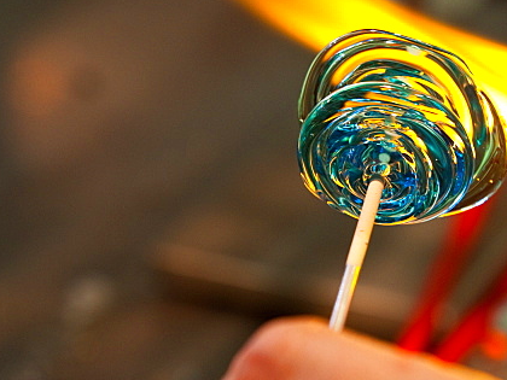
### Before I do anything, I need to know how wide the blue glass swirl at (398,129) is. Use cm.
4.0

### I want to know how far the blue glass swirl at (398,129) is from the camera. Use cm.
27.8

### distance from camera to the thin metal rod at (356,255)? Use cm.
27.1

